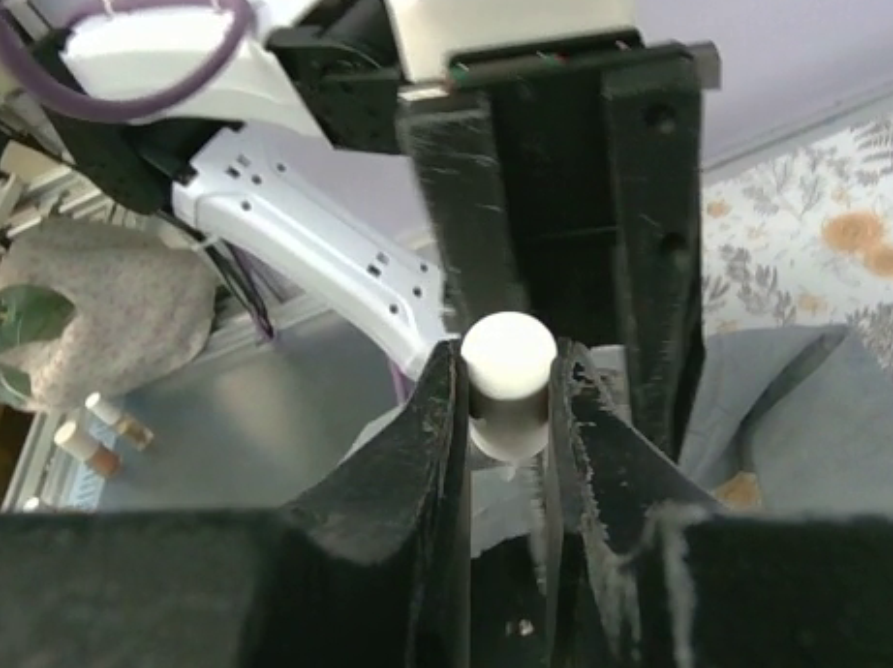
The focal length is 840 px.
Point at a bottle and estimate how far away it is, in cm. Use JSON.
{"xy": [99, 405], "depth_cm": 76.9}
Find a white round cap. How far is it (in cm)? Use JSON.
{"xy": [510, 347], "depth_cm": 13.4}
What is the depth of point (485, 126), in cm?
19.5
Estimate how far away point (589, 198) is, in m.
0.223
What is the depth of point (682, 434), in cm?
23.5
